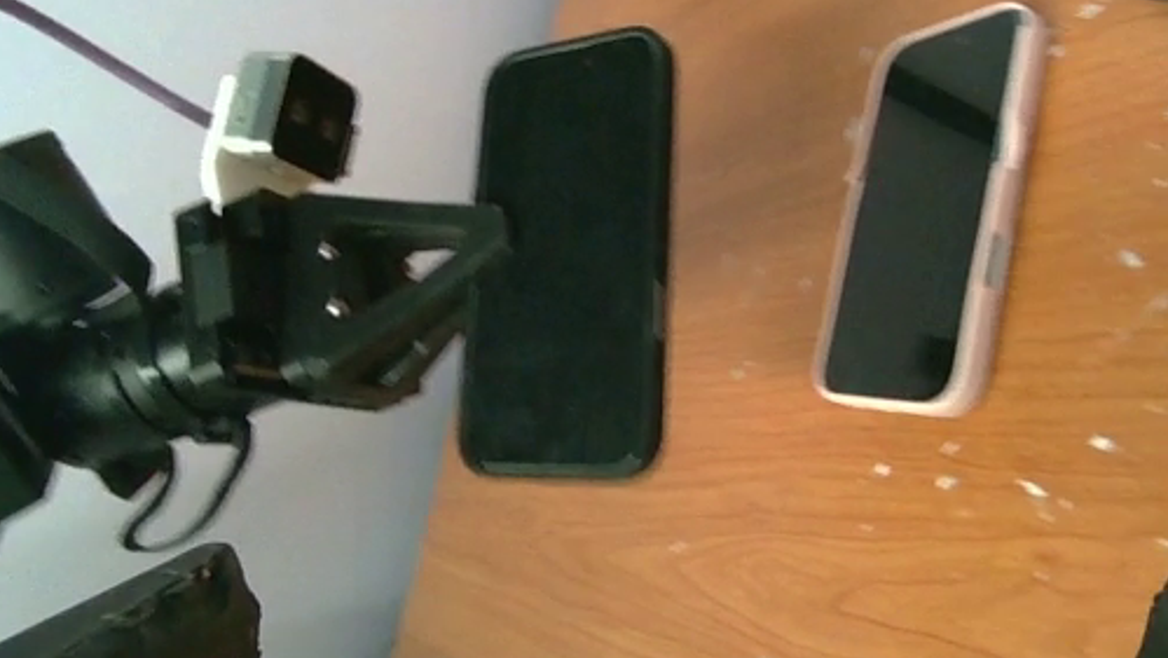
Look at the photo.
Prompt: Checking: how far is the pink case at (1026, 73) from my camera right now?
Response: From where the picture was taken, the pink case at (1026, 73) is about 31.4 centimeters away.

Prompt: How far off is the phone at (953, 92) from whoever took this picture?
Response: The camera sees the phone at (953, 92) at a depth of 33.9 centimeters.

